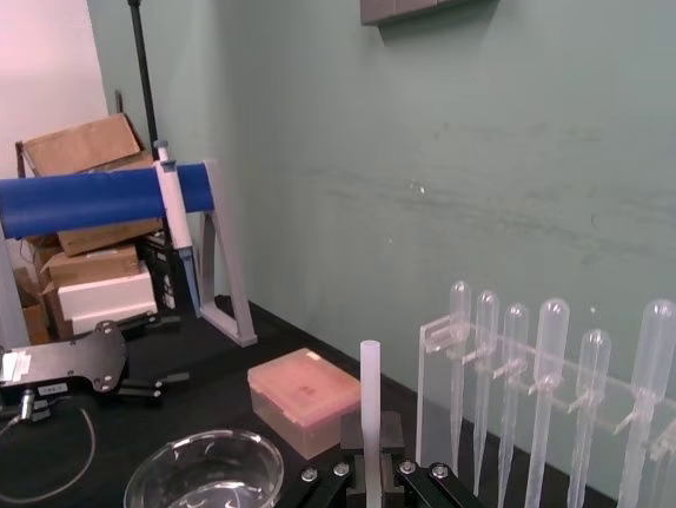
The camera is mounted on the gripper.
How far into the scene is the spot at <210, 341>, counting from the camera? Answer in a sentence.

The estimated depth of the spot at <210, 341> from the camera is 72.9 cm.

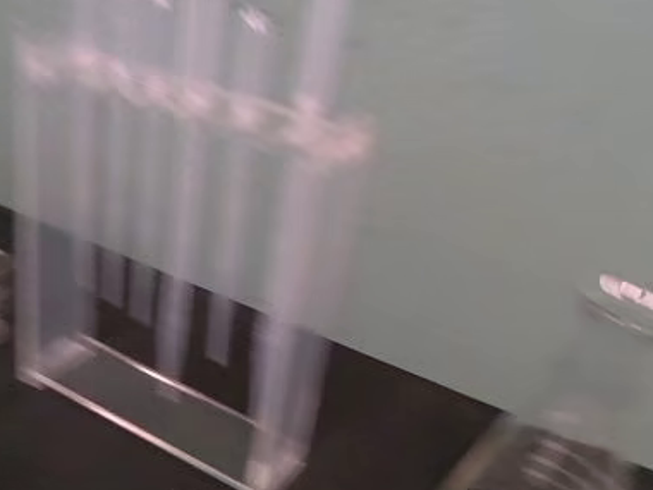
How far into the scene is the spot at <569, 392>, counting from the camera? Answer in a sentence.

The estimated depth of the spot at <569, 392> from the camera is 27.1 cm.

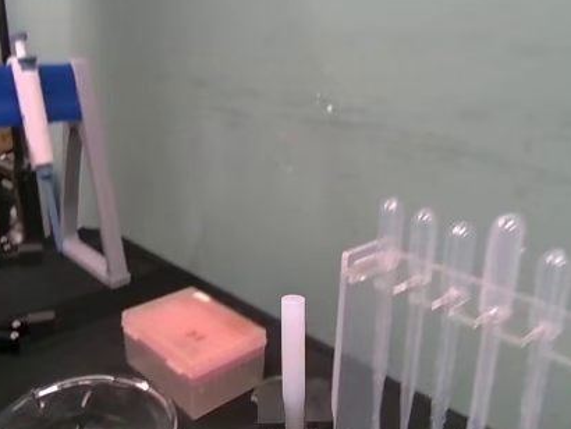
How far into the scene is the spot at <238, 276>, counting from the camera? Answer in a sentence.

The estimated depth of the spot at <238, 276> from the camera is 112.6 cm.

